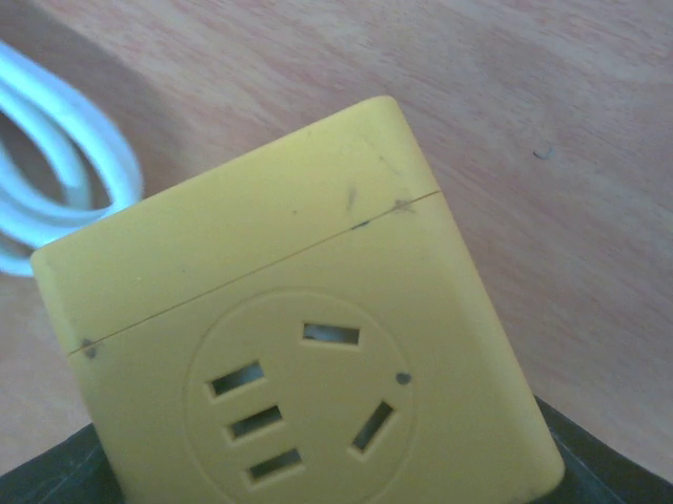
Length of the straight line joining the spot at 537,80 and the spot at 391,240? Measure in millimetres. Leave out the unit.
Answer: 98
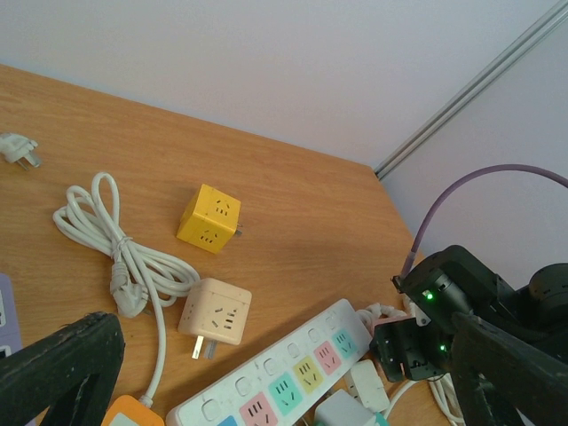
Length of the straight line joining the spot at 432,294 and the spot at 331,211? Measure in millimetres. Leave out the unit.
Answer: 394
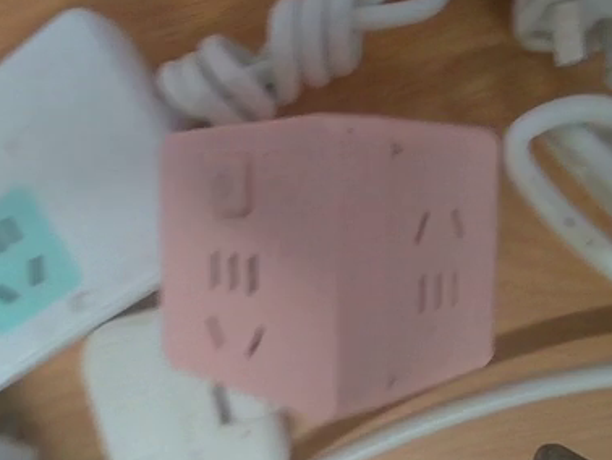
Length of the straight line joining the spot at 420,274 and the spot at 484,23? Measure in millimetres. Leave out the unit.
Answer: 92
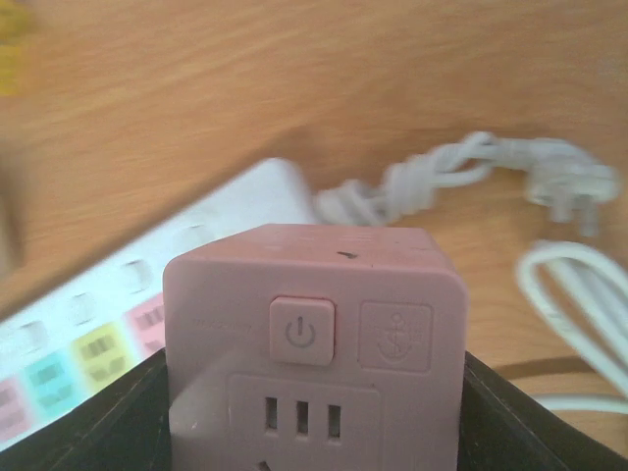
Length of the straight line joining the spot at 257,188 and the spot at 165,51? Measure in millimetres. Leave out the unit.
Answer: 115
